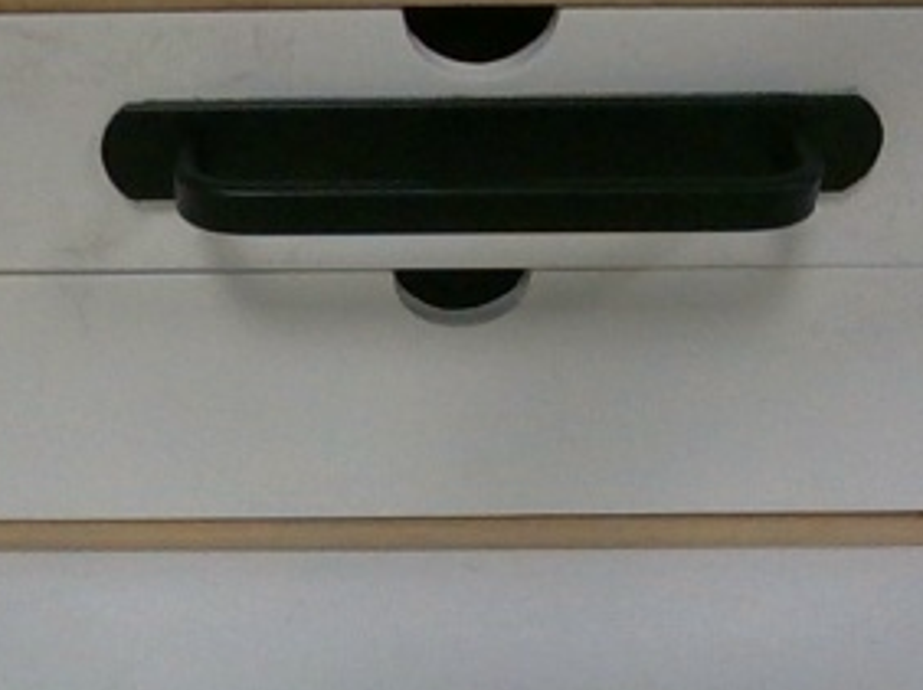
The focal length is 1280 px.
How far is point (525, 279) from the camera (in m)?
0.373
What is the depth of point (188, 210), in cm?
33.1
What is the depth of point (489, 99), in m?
0.329
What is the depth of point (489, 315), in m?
0.380
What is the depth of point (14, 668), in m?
0.404
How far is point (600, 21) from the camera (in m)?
0.321
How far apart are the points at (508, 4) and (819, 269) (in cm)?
12.2
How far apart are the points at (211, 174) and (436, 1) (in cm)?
7.2
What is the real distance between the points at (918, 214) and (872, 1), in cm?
6.9
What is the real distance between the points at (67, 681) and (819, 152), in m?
0.273
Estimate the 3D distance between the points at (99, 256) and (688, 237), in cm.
16.6
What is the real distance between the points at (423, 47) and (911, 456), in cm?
19.6
